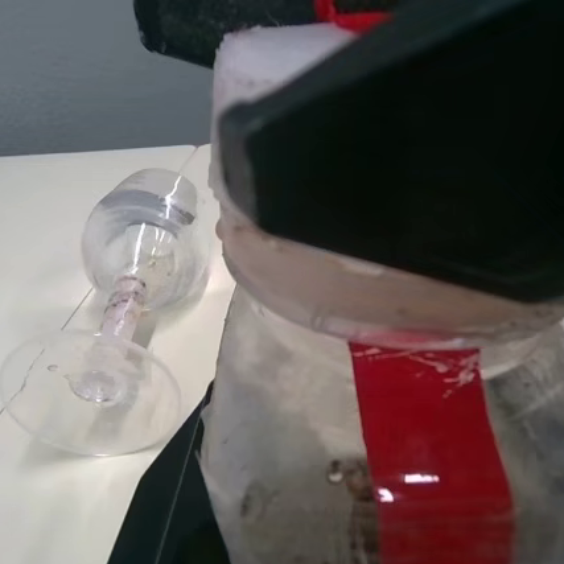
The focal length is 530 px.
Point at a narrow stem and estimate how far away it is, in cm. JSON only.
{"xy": [127, 303], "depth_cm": 26.5}
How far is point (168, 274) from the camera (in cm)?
30.0
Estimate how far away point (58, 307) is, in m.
0.327
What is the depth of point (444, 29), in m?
0.054
